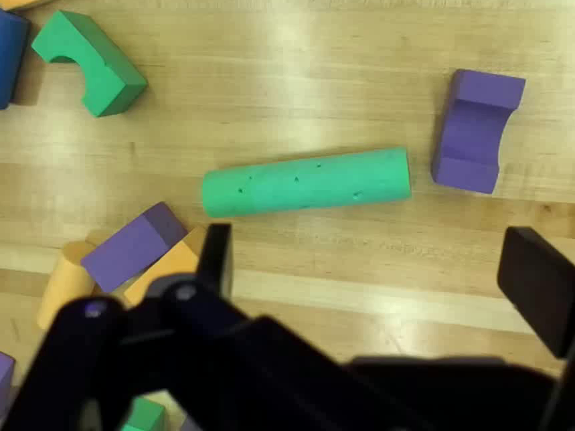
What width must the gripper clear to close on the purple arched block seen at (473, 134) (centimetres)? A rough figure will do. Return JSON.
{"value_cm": 4}

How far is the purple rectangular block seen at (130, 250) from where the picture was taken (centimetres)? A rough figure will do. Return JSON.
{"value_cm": 40}

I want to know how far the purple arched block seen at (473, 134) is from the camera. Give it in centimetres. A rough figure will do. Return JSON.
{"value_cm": 33}

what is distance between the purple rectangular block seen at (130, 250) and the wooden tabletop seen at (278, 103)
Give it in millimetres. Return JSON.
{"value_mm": 167}

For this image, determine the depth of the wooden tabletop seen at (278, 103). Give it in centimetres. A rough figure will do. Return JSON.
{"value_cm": 38}

